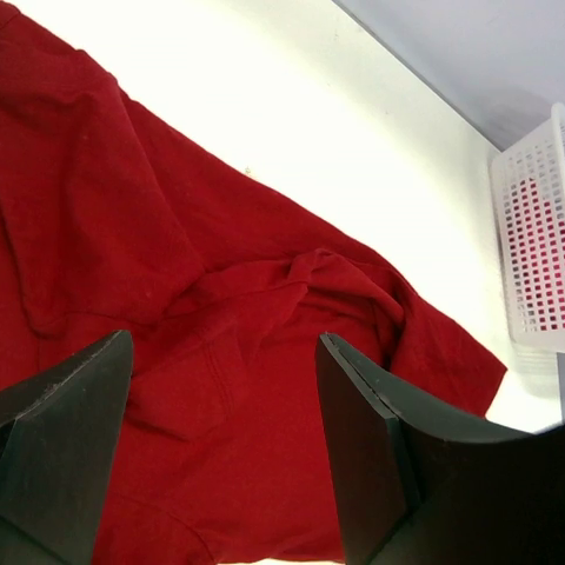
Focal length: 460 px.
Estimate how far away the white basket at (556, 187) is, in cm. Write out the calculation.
Physical size ≈ 31.5 cm
Edges: (555, 105), (555, 351)
Apparent size = 351 - 105 = 246 px
Distance = focal length × physical size / apparent size = 460 × 31.5 / 246 = 58.9 cm
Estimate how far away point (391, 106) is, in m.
0.543
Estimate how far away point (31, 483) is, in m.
0.079
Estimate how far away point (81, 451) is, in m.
0.104
